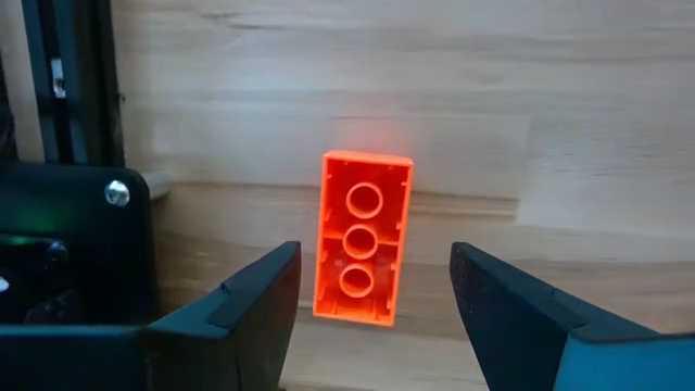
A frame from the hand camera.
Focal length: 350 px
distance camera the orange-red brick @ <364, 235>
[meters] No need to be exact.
About 0.13 m

